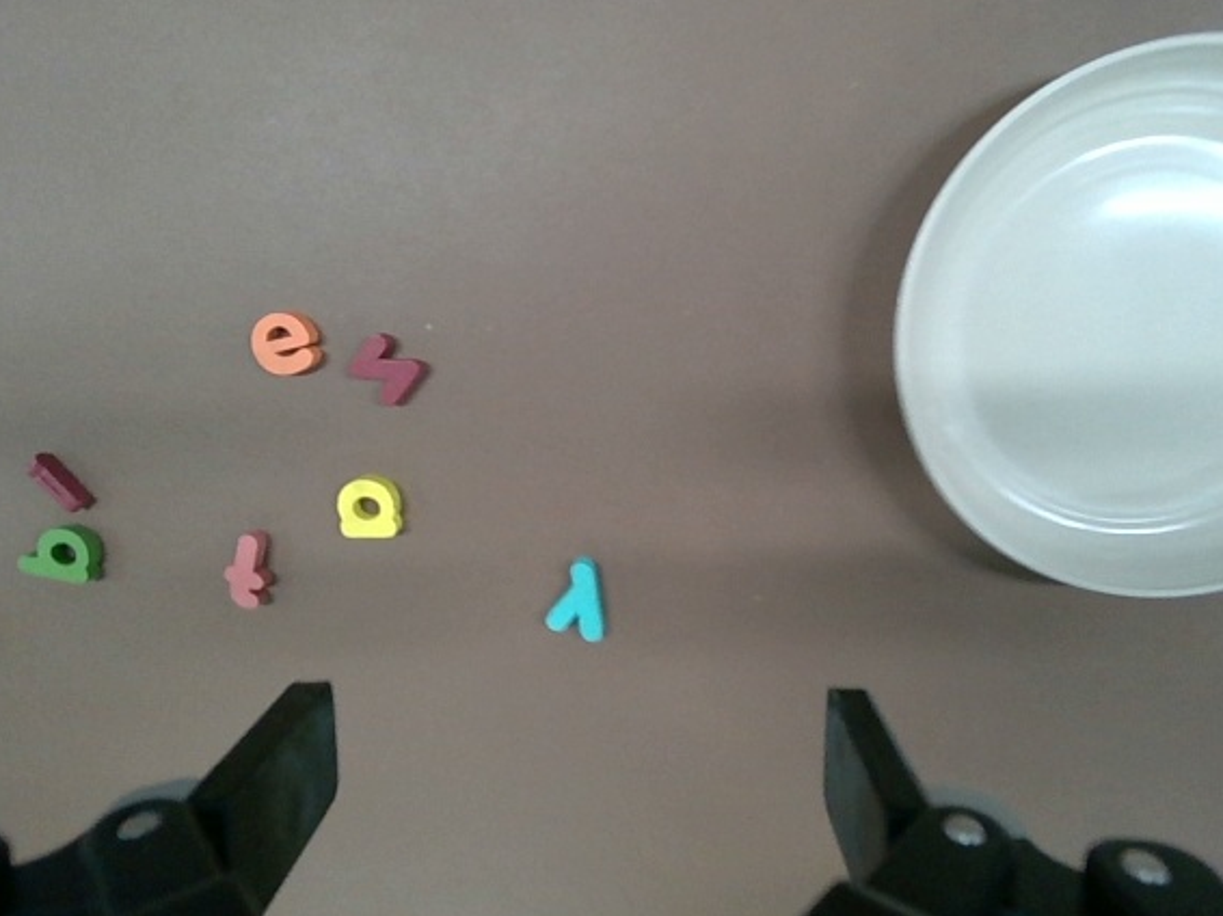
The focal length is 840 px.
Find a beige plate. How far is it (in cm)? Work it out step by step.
Position in the image: (1135, 314)
Endpoints: (1110, 55), (1110, 593)
Apparent span = 593 - 55 = 538 px
True span ~ 19.3 cm
Depth = focal length * true span / apparent span = 840 * 19.3 / 538 = 30.1 cm
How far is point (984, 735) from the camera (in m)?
0.35
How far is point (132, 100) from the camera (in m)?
0.33
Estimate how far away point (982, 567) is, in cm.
33.9
